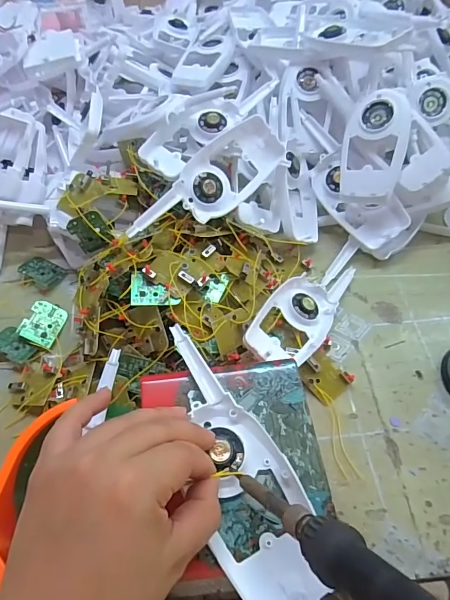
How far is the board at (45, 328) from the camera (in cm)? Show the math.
Edge pixels: (55, 304), (31, 343)
True size ~ 4.4 cm
Size in the image = sqrt((55 - 31)**2 + (343 - 304)**2) = 46 px
Focal length ~ 410 px
Distance from the camera = focal length * true size / size in the image = 410 * 4.4 / 46 = 39.2 cm
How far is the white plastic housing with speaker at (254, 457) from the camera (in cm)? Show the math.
Edge pixels: (175, 324), (317, 599)
True size ~ 18.3 cm
Size in the image = sqrt((317 - 175)**2 + (599 - 324)**2) = 309 px
Distance from the camera = focal length * true size / size in the image = 410 * 18.3 / 309 = 24.3 cm
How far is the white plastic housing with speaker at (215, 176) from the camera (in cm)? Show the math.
Edge pixels: (127, 236), (263, 119)
True size ~ 16.5 cm
Size in the image = sqrt((263 - 127)**2 + (236 - 119)**2) = 179 px
Distance from the camera = focal length * true size / size in the image = 410 * 16.5 / 179 = 37.8 cm
